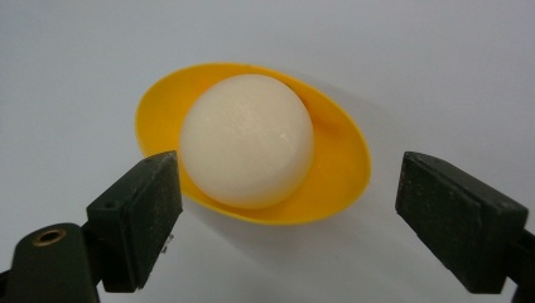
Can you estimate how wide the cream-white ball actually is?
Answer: approximately 65 mm
